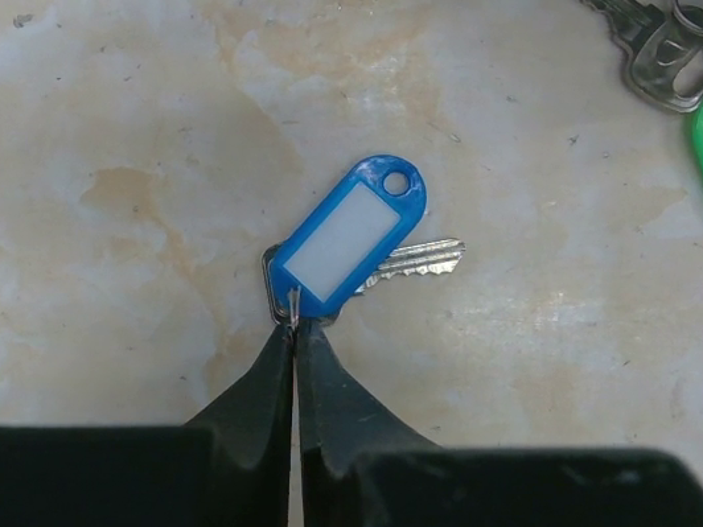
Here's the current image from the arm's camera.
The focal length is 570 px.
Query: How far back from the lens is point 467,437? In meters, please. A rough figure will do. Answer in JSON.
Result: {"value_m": 0.15}
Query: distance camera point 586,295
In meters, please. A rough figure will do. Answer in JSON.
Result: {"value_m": 0.15}
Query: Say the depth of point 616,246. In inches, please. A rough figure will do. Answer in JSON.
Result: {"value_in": 6}
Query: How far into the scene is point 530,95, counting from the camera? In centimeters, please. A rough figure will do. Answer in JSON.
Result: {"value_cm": 15}
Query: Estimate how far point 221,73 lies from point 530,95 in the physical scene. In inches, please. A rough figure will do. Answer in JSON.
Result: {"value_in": 3}
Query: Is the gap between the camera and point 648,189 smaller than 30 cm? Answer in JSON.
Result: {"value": true}
